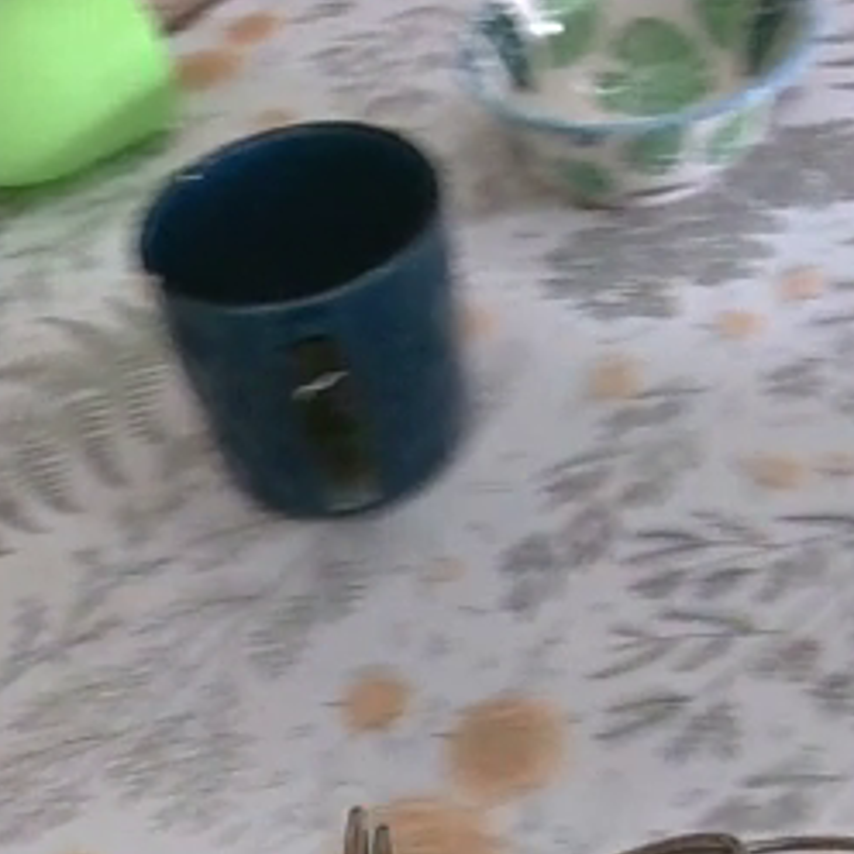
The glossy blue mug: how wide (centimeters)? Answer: 7.7 centimetres
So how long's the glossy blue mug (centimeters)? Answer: 11.6 centimetres
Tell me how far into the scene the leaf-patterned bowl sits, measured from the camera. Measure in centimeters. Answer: 51.0 centimetres
